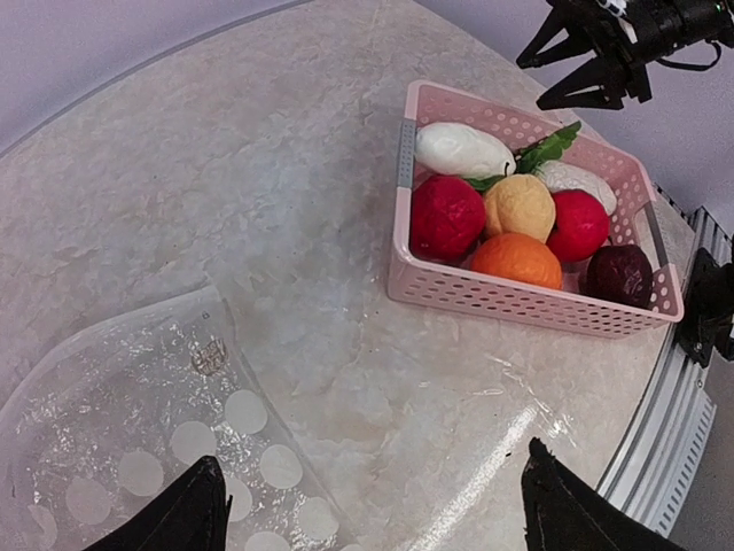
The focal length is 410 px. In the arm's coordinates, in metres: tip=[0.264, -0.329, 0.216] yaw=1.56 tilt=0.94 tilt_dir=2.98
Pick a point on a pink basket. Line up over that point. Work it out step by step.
Pink basket: at (419, 281)
Spot straight below the gripper: (316, 471)
Error right in the picture ~ 0.071 m
Error up in the picture ~ 0.137 m
Picture right, in the arm's axes = (cos(yaw), sin(yaw)) = (cos(1.56), sin(1.56)) = (0.011, 1.000)
Picture up, in the arm's axes = (-sin(yaw), cos(yaw)) = (-1.000, 0.011)
Move = error right * picture right + error up * picture up = 0.071 * (0.011, 1.000) + 0.137 * (-1.000, 0.011) = (-0.136, 0.073) m
Target = tip + move = (0.264, -0.329) + (-0.136, 0.073) = (0.128, -0.256) m
Length of the move = sqrt((-0.136)**2 + 0.073**2) = 0.154 m
Lined up before the move (within 0.02 m)? 0.154 >= 0.02, so no
